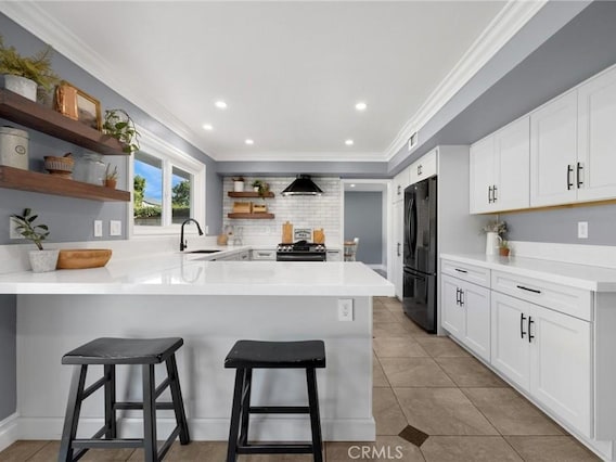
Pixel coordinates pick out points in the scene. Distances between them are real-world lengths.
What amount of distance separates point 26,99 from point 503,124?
347cm

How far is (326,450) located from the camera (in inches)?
63.7

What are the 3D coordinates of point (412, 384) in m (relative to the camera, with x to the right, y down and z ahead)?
(0.81, 1.19, 2.36)

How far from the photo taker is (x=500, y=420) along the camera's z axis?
75.7 inches

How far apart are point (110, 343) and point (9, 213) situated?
930mm

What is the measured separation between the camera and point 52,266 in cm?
167

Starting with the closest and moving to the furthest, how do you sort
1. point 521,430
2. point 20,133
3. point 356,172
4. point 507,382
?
point 20,133 → point 521,430 → point 507,382 → point 356,172

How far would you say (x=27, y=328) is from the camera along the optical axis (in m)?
1.67

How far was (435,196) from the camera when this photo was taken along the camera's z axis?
138 inches

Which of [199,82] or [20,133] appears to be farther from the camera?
[199,82]

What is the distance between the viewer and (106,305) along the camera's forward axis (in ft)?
5.42

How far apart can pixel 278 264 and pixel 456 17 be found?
6.02 ft

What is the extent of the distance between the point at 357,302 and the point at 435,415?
104 centimetres

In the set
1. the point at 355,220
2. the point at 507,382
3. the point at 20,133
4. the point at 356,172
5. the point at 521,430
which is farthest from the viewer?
the point at 355,220

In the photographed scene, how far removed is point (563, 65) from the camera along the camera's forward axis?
180 cm

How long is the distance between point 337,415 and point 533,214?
2.55m

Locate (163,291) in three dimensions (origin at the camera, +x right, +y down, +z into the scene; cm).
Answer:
(-61, 25, 127)

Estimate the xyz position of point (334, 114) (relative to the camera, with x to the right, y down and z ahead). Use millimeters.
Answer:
(281, -1243, 3243)

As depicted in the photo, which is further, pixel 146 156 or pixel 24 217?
pixel 146 156

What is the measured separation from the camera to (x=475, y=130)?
295cm

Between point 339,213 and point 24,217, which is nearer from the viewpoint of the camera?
point 24,217

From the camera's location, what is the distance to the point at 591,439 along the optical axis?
1.59 metres

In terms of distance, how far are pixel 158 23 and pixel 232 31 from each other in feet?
1.43
